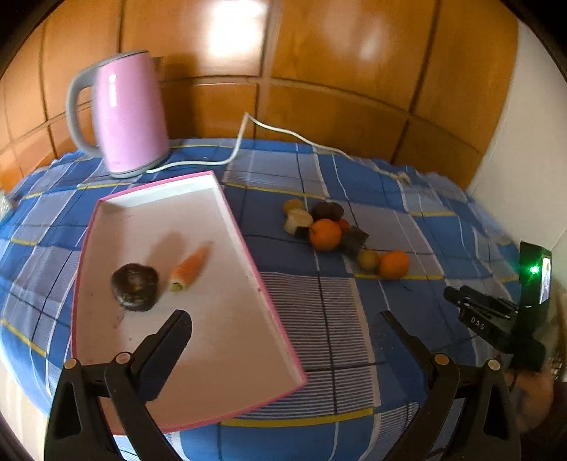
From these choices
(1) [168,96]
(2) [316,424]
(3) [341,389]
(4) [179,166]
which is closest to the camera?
(2) [316,424]

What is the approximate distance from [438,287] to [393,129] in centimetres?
43.1

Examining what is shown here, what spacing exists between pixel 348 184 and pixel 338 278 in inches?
8.96

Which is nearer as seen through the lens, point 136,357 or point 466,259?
point 136,357

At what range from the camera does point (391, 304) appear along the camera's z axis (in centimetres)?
22.2

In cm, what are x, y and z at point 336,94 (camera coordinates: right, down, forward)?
(12.8, -35.6, 40.6)

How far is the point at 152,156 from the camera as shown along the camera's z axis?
32.9 centimetres

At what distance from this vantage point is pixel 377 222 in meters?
0.329

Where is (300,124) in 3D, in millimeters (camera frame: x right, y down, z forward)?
(46, -296, 464)

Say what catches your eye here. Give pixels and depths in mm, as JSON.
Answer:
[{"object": "small carrot", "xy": [187, 269], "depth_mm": 191}, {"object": "blue checked cloth", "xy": [354, 184], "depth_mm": 397}, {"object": "pink-rimmed tray", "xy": [263, 293], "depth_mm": 176}, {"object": "dark round fruit", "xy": [134, 287], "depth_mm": 161}, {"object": "yellowish small fruit", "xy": [368, 259], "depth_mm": 244}, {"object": "pink kettle", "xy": [130, 113], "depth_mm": 248}]

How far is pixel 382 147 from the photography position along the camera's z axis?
1.651 feet

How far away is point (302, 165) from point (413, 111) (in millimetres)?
361

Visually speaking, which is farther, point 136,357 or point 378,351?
point 378,351

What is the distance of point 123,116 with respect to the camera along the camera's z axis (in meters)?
0.243

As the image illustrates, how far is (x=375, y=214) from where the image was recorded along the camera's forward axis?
344mm

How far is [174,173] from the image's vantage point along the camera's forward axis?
33.6 cm

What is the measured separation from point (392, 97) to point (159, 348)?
0.617 m

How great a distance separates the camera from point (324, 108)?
43.3 cm
